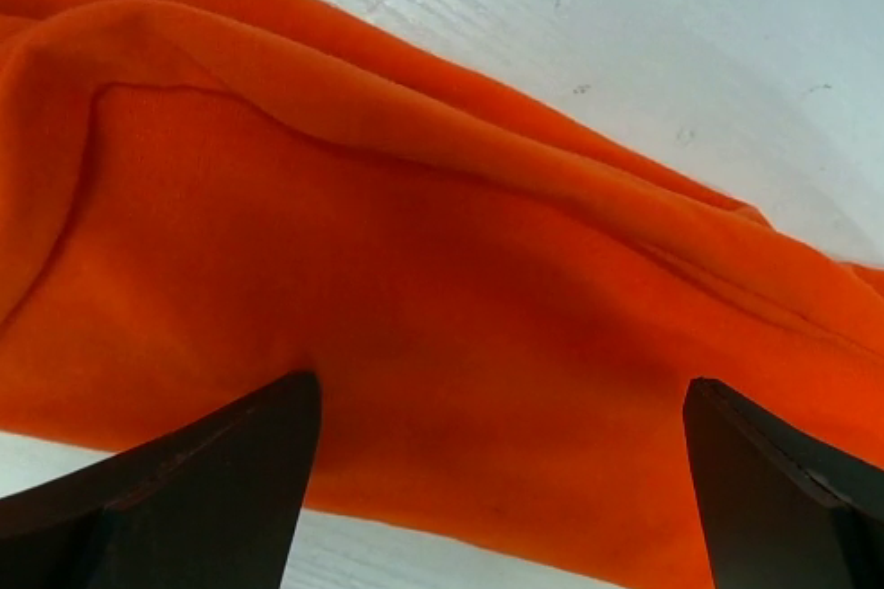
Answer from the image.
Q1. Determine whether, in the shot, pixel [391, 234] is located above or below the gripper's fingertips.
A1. Above.

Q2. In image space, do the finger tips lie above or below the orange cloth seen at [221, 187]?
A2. Below.

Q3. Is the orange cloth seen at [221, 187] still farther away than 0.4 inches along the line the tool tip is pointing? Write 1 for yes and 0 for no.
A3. 1

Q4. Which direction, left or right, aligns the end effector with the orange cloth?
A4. Left.

